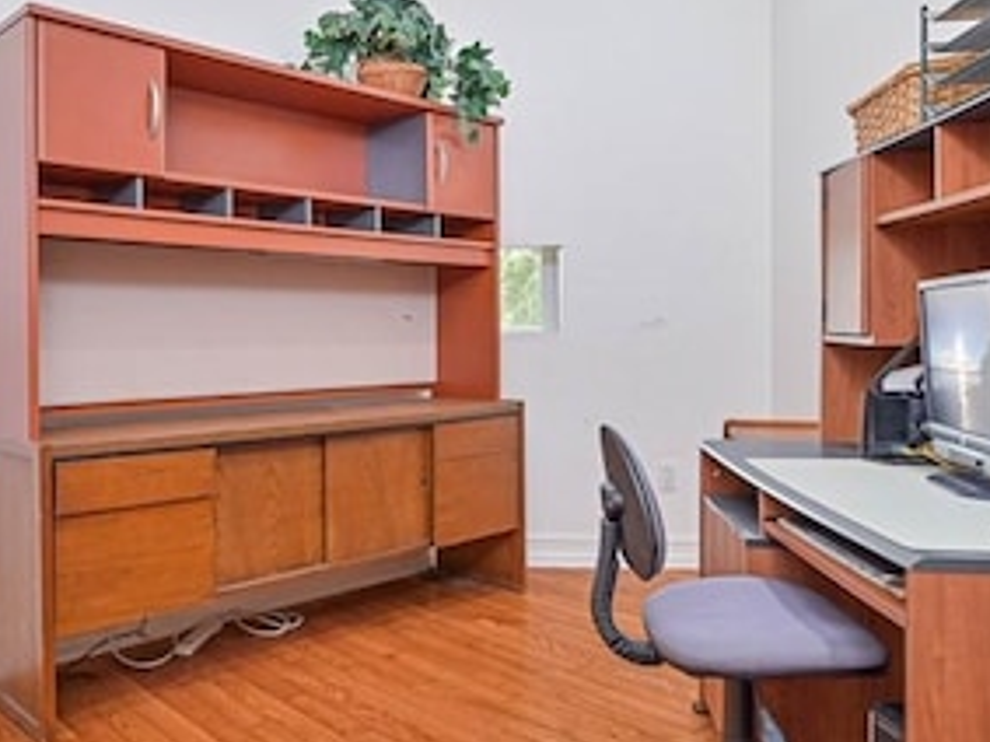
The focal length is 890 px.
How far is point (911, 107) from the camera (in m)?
2.178
